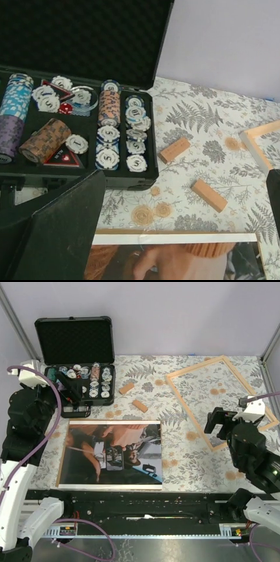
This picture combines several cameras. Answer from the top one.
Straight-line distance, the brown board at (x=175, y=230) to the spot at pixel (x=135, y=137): 18.4 centimetres.
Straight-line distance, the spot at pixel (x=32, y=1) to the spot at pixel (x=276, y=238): 62.6 centimetres.
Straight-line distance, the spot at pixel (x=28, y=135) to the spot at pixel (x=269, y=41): 54.6 centimetres.
